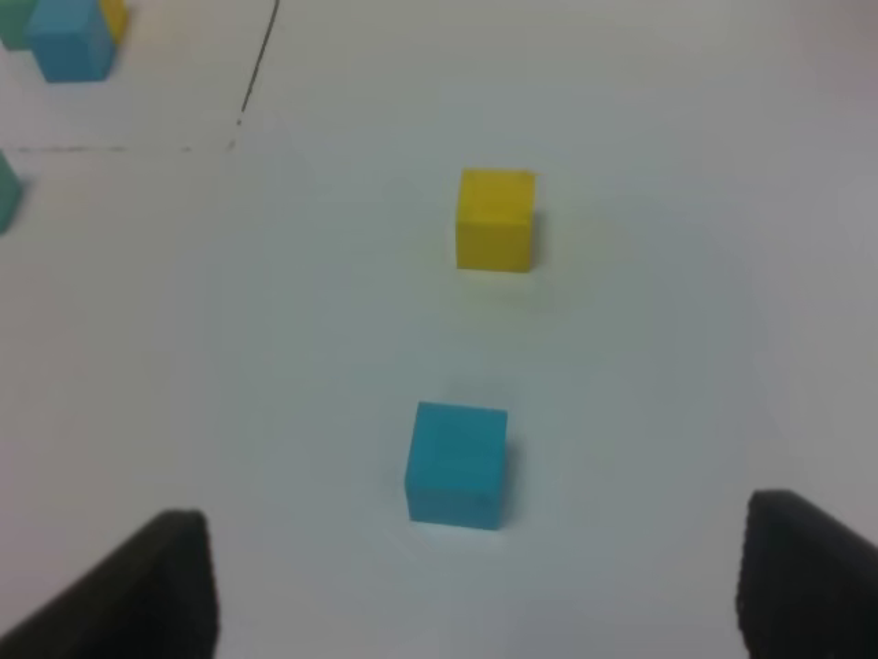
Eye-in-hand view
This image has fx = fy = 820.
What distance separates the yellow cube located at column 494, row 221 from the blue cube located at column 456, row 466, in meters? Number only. 0.145
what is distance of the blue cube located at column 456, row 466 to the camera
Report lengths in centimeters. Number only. 34.1
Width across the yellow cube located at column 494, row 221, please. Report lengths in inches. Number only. 1.5
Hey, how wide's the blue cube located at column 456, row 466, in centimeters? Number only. 4.0
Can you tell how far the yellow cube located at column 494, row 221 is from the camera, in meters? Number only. 0.428
